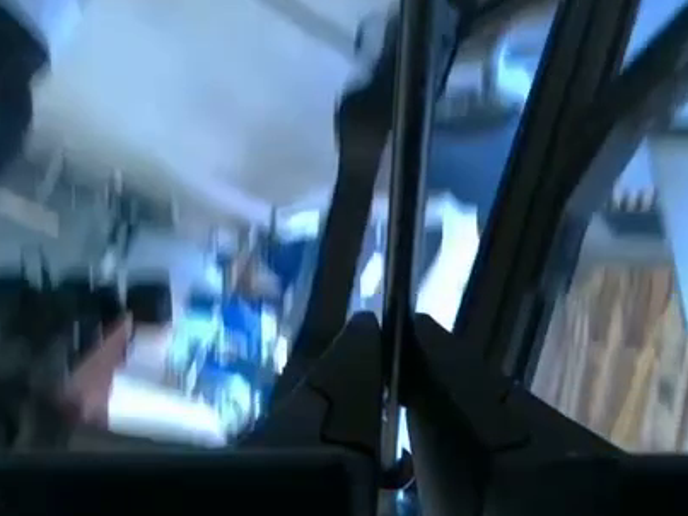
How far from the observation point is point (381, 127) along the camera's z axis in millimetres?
481

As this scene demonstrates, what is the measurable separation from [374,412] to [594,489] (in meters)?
0.032

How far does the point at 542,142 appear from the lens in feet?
0.840

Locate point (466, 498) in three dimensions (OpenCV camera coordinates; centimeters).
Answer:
(1.5, 2.9, 6.7)

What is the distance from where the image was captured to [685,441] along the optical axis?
8.923ft

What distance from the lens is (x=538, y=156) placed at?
0.255m

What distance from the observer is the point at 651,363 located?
291.0 cm

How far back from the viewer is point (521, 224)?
0.252 meters

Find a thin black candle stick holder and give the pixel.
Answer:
(407, 144)

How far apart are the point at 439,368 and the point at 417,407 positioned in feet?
0.039

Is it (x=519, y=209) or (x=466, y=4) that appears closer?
(x=519, y=209)

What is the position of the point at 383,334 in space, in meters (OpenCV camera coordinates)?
(0.007, 0.013, 0.097)

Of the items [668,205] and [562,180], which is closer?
[562,180]

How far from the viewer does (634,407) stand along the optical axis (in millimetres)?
2915

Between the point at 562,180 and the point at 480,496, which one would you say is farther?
the point at 562,180

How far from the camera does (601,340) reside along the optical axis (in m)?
3.111

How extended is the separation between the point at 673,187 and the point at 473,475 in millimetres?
557

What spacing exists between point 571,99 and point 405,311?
0.198 metres
